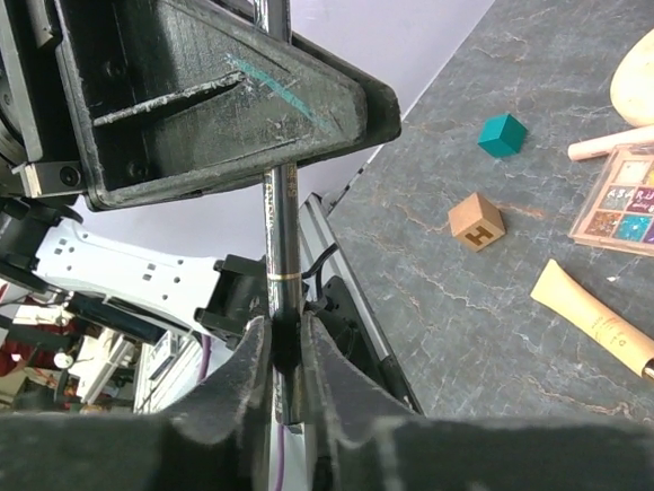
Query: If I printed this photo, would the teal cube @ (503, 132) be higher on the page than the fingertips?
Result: Yes.
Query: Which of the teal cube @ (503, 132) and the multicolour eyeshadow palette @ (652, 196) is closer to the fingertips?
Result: Looks like the multicolour eyeshadow palette.
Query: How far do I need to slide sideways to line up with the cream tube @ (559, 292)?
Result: 17.3 centimetres right or so.
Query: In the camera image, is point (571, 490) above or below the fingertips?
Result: Point (571, 490) appears below the fingertips in the camera image.
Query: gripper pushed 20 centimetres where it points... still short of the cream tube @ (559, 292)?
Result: No
